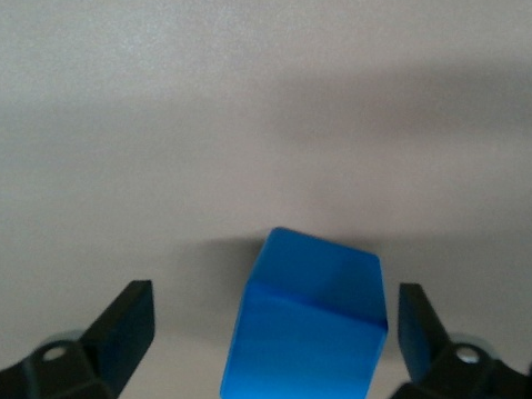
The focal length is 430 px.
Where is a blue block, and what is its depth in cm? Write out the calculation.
Pixel: (312, 325)
Edges: (240, 311), (381, 346)
Apparent span = sqrt((381 - 240)^2 + (346 - 311)^2) = 145 px
Actual span ≈ 4.9 cm
Depth = focal length * actual span / apparent span = 430 * 4.9 / 145 = 14.5 cm
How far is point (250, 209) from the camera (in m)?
0.190
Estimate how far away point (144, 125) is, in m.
0.187
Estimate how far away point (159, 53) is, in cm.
18.0
